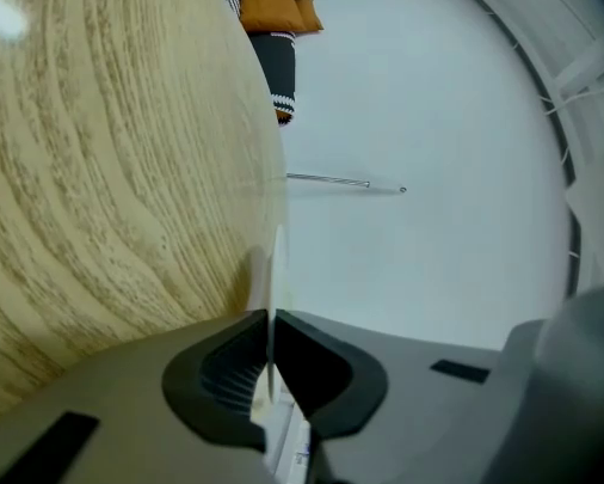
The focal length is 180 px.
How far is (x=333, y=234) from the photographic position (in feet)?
2.501

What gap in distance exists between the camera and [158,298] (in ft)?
0.180

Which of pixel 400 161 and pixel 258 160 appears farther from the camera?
pixel 400 161

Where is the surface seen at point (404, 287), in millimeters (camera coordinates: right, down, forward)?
(442, 198, 743)

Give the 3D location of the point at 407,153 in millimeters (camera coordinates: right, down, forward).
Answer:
(485, -381, 713)

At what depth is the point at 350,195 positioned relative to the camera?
748 millimetres

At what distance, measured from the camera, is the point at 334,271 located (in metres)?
0.768

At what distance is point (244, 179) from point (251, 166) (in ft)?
0.080

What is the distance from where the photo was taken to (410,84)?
2.240 feet

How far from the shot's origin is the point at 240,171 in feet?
0.417

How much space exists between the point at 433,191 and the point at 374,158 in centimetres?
30.6

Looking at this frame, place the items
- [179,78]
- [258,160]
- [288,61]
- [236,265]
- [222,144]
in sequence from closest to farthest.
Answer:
[179,78] < [222,144] < [236,265] < [258,160] < [288,61]

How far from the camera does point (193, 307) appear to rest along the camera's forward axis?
0.087m

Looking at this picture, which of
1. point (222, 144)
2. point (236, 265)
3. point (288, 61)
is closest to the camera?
point (222, 144)

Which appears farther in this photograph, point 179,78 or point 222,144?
point 222,144

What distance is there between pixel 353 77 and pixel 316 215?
758mm

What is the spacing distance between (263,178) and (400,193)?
28.47 inches

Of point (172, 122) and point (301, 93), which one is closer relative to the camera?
point (172, 122)

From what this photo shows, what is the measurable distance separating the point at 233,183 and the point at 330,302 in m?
0.745

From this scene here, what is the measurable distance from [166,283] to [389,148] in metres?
0.906

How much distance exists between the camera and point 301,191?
30.18 inches

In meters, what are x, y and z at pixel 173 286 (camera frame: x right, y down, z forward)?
(-0.053, 0.020, 0.064)

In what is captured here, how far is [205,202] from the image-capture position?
0.277ft
